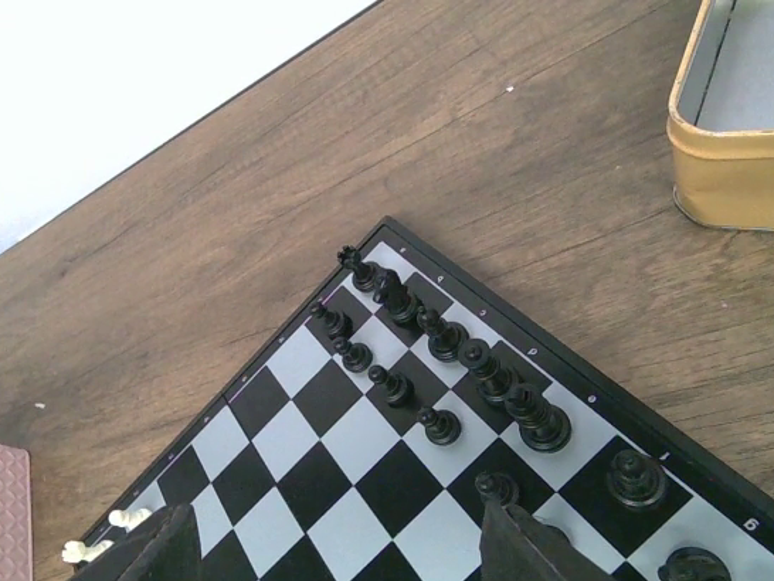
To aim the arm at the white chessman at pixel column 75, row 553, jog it 0.143 meters left and 0.161 meters down.
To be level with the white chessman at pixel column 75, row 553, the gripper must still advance 0.148 meters.
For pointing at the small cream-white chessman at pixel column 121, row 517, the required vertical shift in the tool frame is down.
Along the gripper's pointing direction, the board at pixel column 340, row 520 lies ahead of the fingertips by 0.122 meters.
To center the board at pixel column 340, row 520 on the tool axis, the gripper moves 0.002 meters right and 0.110 meters down.
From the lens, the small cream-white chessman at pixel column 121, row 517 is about 0.301 meters away.
